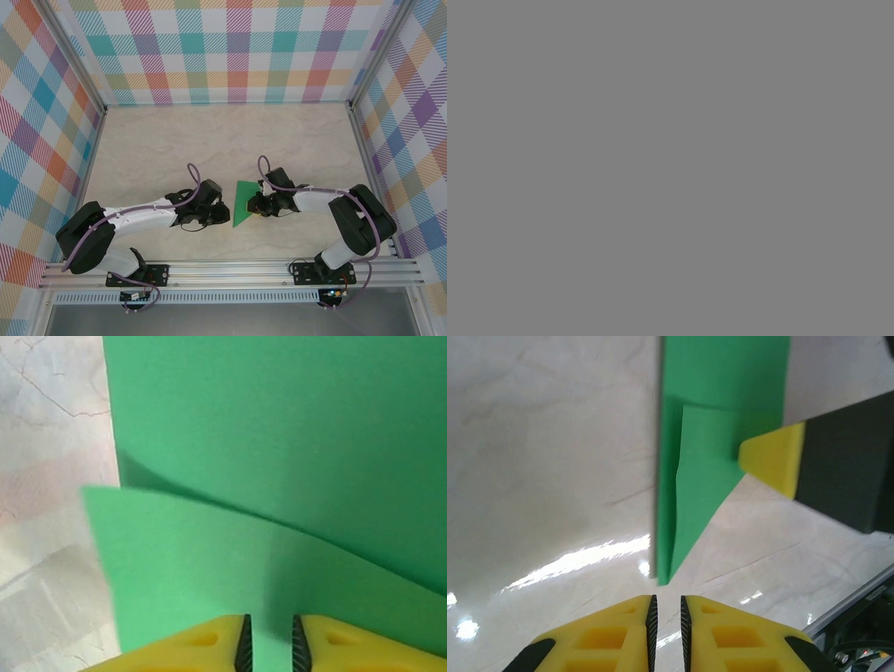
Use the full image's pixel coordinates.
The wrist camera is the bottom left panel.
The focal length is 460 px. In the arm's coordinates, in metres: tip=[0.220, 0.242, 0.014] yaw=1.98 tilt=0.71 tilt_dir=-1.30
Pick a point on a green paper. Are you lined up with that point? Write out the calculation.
Green paper: at (363, 357)
Going straight down, the gripper lands at: (284, 627)
Error right in the image ≈ 0.014 m
Error up in the image ≈ 0.056 m
Image right, in the arm's axes = (cos(yaw), sin(yaw)) = (cos(1.98), sin(1.98)) = (-0.398, 0.917)
Image up, in the arm's axes = (-sin(yaw), cos(yaw)) = (-0.917, -0.398)
Move = error right × image right + error up × image up = 0.014 × (-0.398, 0.917) + 0.056 × (-0.917, -0.398) = (-0.057, -0.009) m
New position = tip + move = (0.220, 0.242) + (-0.057, -0.009) = (0.163, 0.233) m
Length of the move = √((-0.057)² + (-0.009)²) = 0.058 m
Lined up (within 0.02 m)? 0.058 ≥ 0.02, so no
